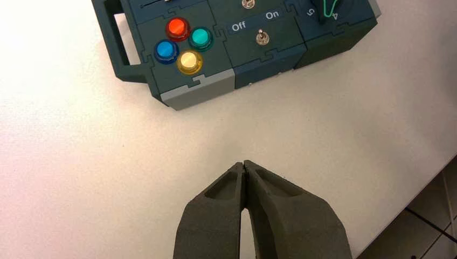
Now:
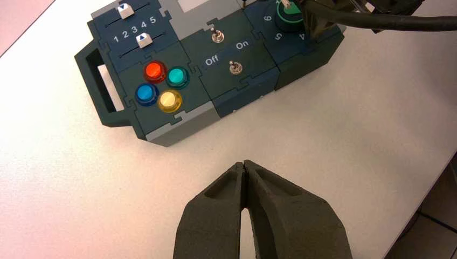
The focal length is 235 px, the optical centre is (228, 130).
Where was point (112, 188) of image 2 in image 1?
[116, 144]
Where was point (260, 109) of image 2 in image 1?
[275, 86]
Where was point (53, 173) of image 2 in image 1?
[55, 121]
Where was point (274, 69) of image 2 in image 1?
[301, 45]
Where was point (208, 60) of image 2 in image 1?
[235, 25]
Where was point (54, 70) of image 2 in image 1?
[62, 12]
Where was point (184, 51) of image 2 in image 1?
[210, 12]
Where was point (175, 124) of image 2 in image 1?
[192, 87]
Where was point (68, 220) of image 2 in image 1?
[67, 171]
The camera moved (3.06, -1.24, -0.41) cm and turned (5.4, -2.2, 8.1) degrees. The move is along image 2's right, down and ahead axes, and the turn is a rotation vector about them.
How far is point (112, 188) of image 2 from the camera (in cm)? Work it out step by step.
In image 1: (116, 144)
Lens distortion: small
Corrected for the turn = (116, 144) rotated by (-5.4, 2.2, -8.1) degrees = (130, 181)
Shift in x = 130 - 112 = 18 px
Pixels from centre = 130 - 228 = -98 px
Depth = (focal length · move right - pixels from centre · move ahead) / shift = (235 · 3.06 - (-98) · (-0.41)) / 18 = (719.1 - 40.18) / 18 = 678.92 / 18 = 37.7 cm
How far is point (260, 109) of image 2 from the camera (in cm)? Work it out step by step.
In image 1: (275, 86)
Lens distortion: small
Corrected for the turn = (275, 86) rotated by (-5.4, 2.2, -8.1) degrees = (279, 102)
Shift in x = 279 - 260 = 19 px
Pixels from centre = 279 - 228 = 51 px
Depth = (focal length · move right - pixels from centre · move ahead) / shift = (235 · 3.06 - 51 · (-0.41)) / 19 = (719.1 - (-20.91)) / 19 = 740.01 / 19 = 38.9 cm
